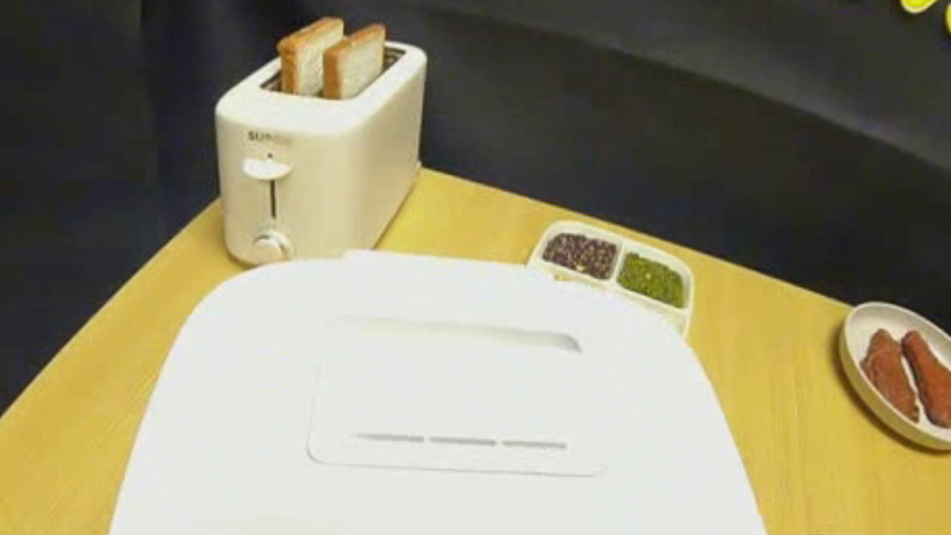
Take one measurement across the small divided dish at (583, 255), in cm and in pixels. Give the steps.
Physical size ~ 14.5 cm
Edges: (544, 235), (694, 303)
Size in the image = sqrt((694 - 544)**2 + (303 - 235)**2) = 165 px
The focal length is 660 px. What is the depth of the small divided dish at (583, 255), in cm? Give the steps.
Distance from the camera = focal length * physical size / size in the image = 660 * 14.5 / 165 = 58.0 cm
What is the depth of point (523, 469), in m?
0.203
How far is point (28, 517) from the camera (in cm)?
30.0
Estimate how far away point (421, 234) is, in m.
0.562
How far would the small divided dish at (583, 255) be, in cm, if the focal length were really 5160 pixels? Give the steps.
Distance from the camera = focal length * physical size / size in the image = 5160 * 14.5 / 165 = 453.5 cm
